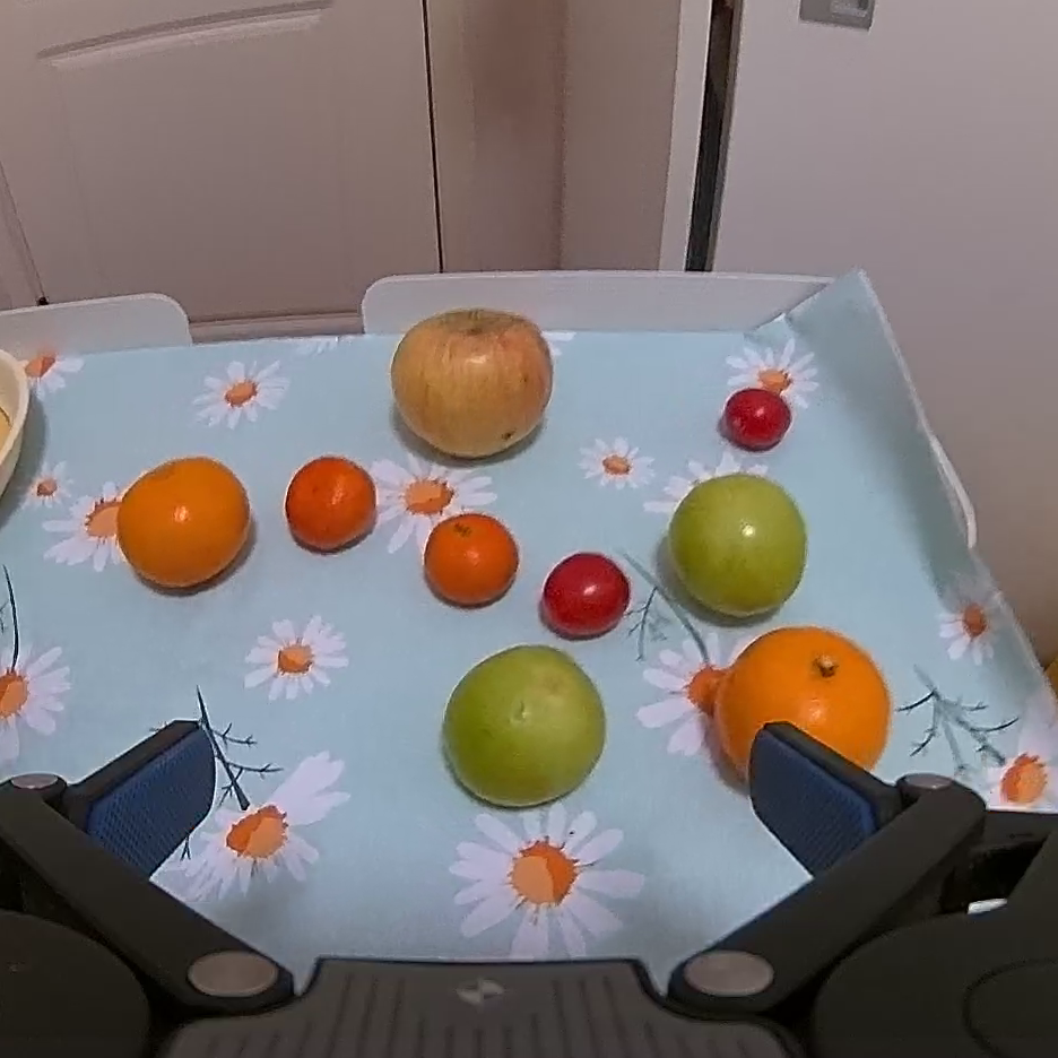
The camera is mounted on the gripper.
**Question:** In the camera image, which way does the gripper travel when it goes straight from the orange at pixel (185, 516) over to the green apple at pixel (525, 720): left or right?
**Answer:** right

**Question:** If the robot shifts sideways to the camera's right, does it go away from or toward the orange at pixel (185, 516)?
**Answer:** away from

